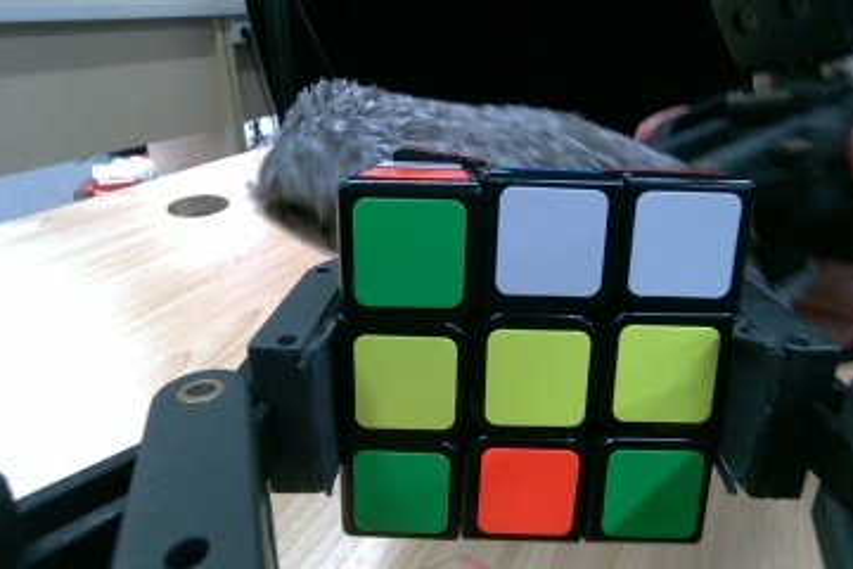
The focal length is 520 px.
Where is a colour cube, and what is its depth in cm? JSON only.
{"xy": [541, 283], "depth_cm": 8.2}
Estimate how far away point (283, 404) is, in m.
0.07
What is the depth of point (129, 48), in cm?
141.1
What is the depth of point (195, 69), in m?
1.57
